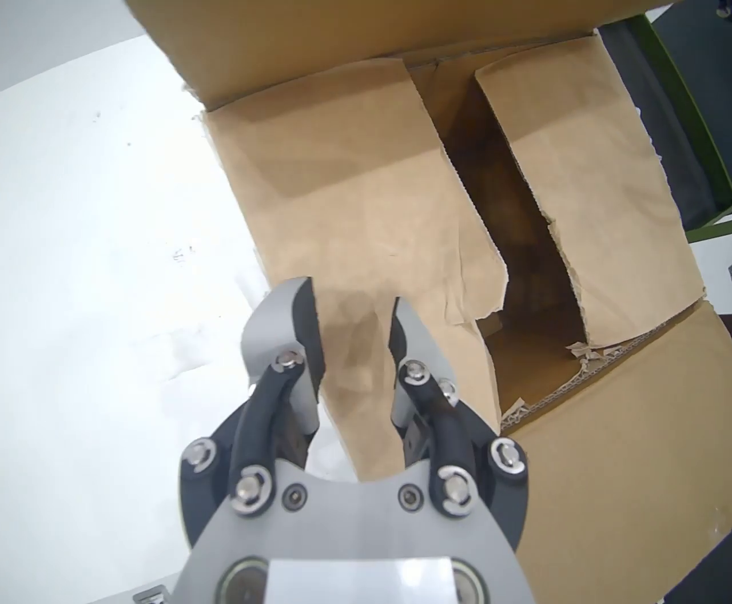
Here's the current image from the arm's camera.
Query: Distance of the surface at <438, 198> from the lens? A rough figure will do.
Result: 16 cm
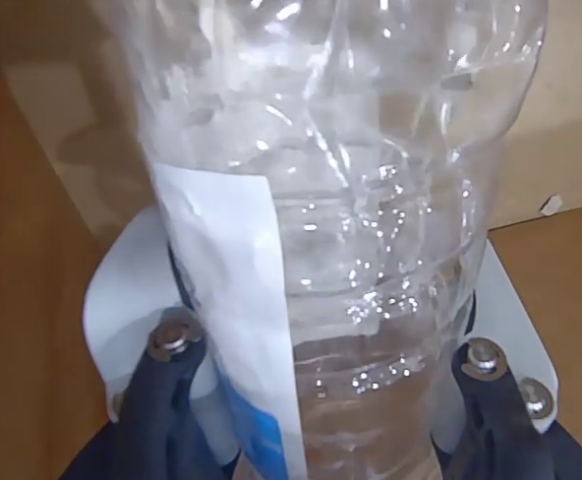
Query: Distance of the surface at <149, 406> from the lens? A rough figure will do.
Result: 8 cm
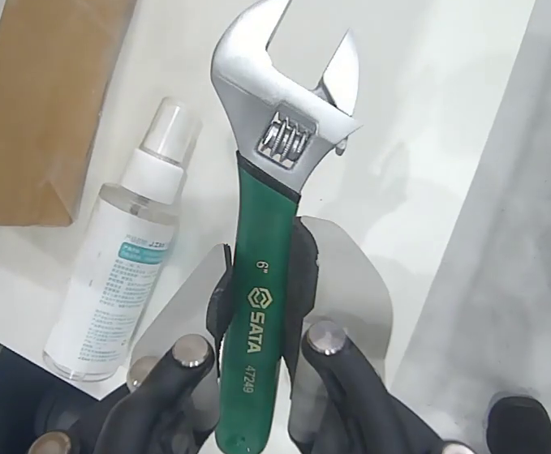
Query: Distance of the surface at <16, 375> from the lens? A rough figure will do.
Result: 62 cm
